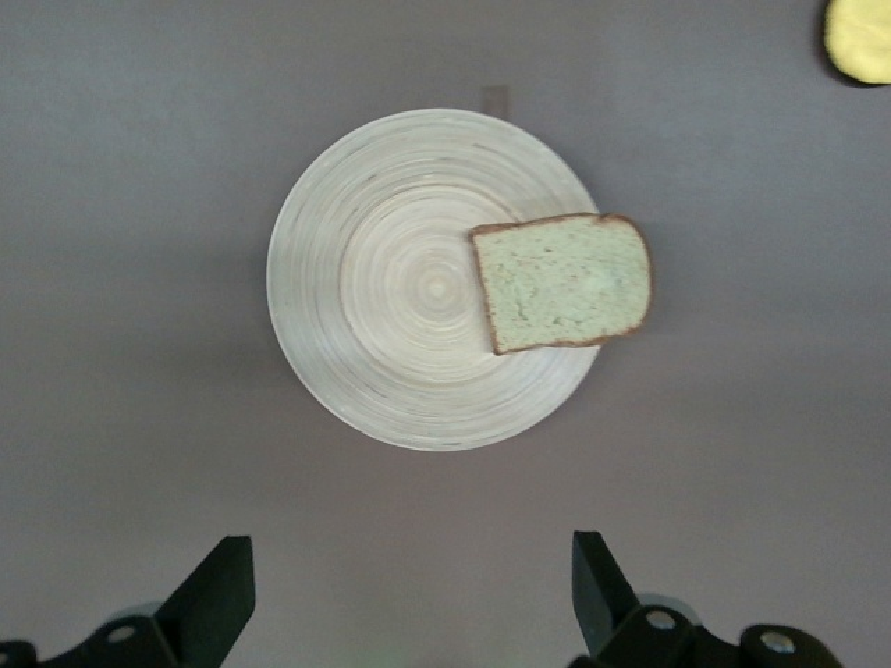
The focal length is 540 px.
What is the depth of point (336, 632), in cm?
62.1
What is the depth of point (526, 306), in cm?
46.7
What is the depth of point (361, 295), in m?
0.50
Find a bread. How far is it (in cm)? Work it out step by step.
Pixel: (564, 283)
Opposite edges: (484, 293), (650, 270)
Size in the image = sqrt((650 - 484)**2 + (293 - 270)**2) = 168 px
Physical size ~ 13.9 cm
Depth = focal length * physical size / size in the image = 540 * 13.9 / 168 = 44.7 cm
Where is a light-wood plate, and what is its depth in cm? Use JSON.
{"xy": [391, 279], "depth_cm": 50.0}
